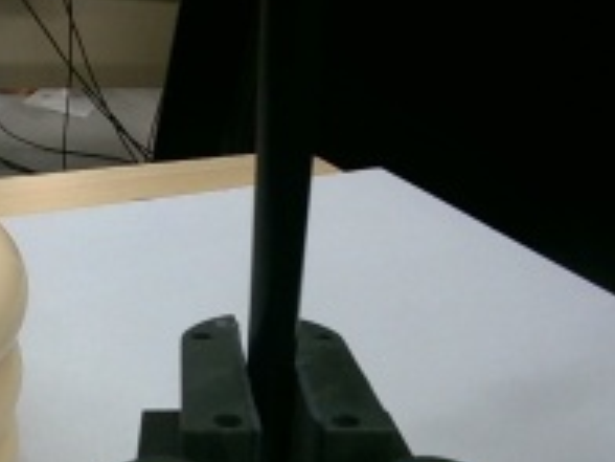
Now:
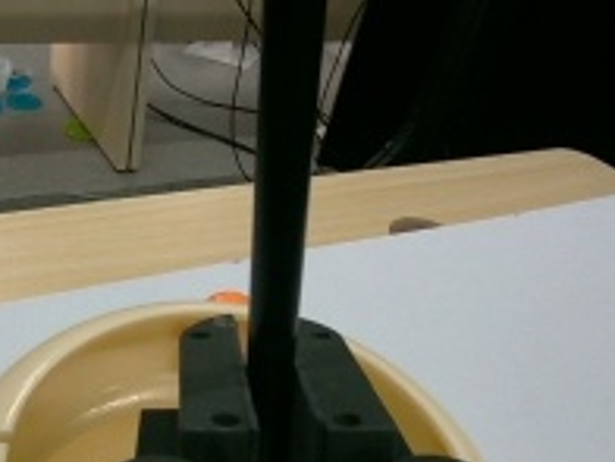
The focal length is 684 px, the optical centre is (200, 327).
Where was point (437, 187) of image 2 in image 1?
[176, 177]
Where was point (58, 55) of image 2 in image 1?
out of view
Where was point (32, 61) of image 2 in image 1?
out of view
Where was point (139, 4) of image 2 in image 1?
out of view
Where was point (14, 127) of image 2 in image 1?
out of view
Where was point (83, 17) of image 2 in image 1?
out of view
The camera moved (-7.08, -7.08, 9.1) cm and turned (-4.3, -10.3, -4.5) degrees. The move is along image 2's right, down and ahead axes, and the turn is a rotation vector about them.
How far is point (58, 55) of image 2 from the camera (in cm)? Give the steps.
Same point in image 1: out of view, so can't triangulate
Depth ≈ 191.4 cm
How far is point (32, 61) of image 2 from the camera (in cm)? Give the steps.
Same point in image 1: out of view, so can't triangulate
Depth ≈ 209.9 cm
